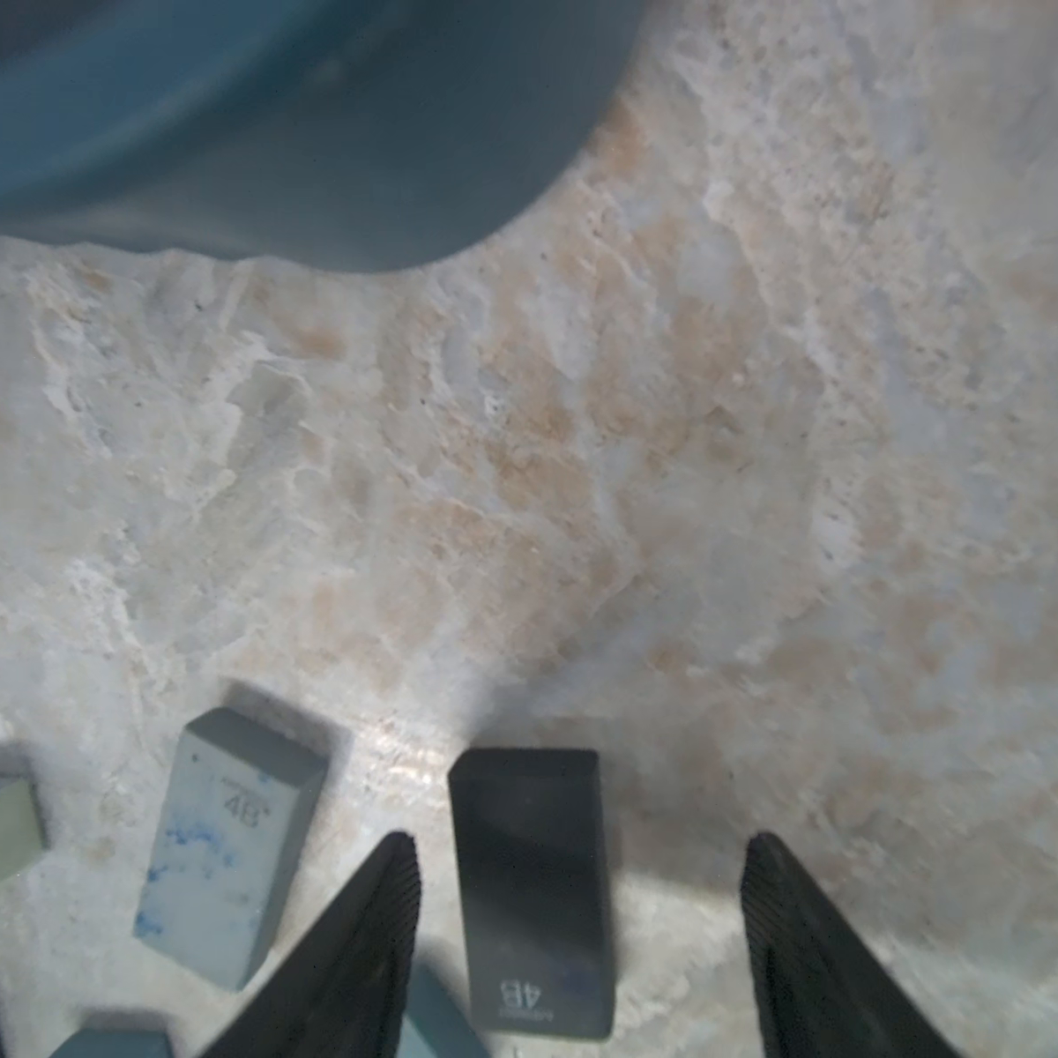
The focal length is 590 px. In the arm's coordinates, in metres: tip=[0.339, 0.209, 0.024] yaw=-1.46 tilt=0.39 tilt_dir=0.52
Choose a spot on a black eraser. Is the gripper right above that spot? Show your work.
Black eraser: at (529, 807)
Going straight down, the gripper lands at: (591, 862)
Offset right in the picture ≈ -0.010 m
Offset up in the picture ≈ 0.008 m
Picture right, in the arm's axes = (cos(yaw), sin(yaw)) = (cos(-1.46), sin(-1.46)) = (0.111, -0.994)
Picture up, in the arm's axes = (-sin(yaw), cos(yaw)) = (0.994, 0.111)
Move = offset right × picture right + offset up × picture up = -0.010 × (0.111, -0.994) + 0.008 × (0.994, 0.111) = (0.007, 0.011) m
New position = tip + move = (0.339, 0.209) + (0.007, 0.011) = (0.346, 0.220) m
Distance to move = √(0.007² + 0.011²) = 0.013 m
Lined up (within 0.02 m)? 0.013 < 0.02, so yes
